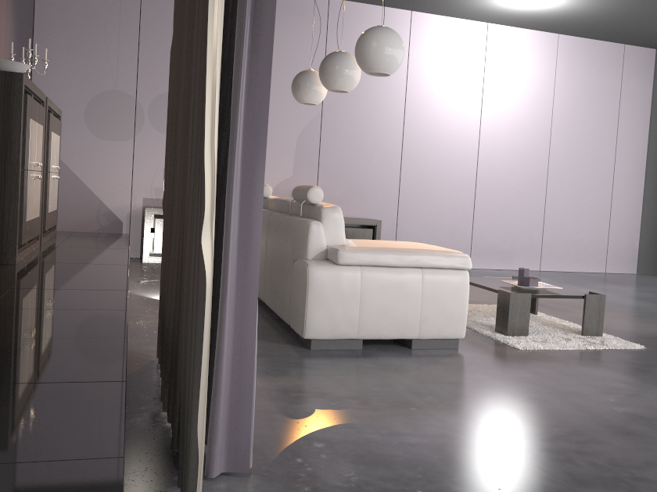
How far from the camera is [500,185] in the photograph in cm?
850

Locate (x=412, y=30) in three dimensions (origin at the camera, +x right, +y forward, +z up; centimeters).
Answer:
(98, 801, 253)

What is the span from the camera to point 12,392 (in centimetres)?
168

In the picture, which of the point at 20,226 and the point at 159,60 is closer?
the point at 20,226

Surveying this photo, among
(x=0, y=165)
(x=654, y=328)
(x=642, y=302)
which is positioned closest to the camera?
(x=0, y=165)

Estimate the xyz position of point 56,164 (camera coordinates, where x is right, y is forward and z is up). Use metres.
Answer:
(-2.20, 5.70, 0.66)

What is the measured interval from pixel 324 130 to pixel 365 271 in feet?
14.6

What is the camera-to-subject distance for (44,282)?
3400mm

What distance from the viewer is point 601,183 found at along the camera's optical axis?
29.2 ft

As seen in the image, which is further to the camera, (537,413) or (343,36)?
(343,36)

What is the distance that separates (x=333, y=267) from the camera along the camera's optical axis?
3.59 meters

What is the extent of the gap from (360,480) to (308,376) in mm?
1106

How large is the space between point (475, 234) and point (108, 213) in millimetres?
4257

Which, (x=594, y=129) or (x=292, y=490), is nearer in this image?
(x=292, y=490)

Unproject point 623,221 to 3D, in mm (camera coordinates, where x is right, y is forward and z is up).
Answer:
(3915, 9035, 326)

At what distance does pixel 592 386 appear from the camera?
3205 millimetres

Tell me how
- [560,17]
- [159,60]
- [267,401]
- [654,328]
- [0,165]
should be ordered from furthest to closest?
[560,17] > [159,60] > [654,328] > [0,165] > [267,401]

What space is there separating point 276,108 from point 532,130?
10.6 ft

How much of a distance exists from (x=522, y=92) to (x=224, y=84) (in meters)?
6.92

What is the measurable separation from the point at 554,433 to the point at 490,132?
6.36 m

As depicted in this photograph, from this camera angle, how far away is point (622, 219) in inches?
355

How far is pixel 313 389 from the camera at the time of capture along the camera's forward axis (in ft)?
9.52

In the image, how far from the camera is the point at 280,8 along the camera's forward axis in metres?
7.57
